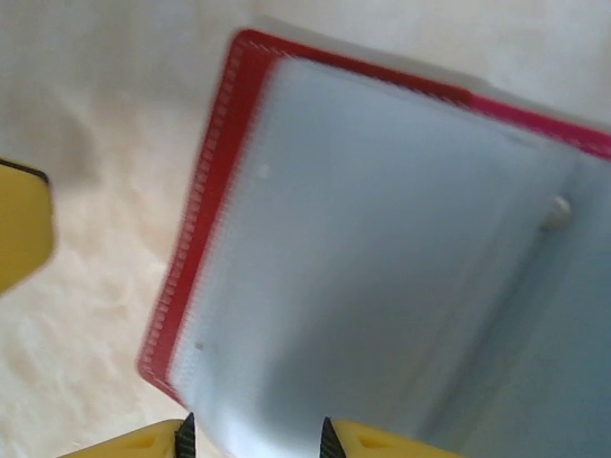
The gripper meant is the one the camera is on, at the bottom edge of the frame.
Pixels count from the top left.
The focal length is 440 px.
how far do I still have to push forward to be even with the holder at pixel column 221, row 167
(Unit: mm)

51

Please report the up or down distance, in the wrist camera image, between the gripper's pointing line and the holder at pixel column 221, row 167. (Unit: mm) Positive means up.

46

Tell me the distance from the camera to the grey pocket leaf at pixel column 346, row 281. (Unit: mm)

95

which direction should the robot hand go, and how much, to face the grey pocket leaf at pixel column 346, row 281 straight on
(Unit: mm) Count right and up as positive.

19, 30

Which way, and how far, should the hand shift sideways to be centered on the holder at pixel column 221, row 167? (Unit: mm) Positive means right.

-9

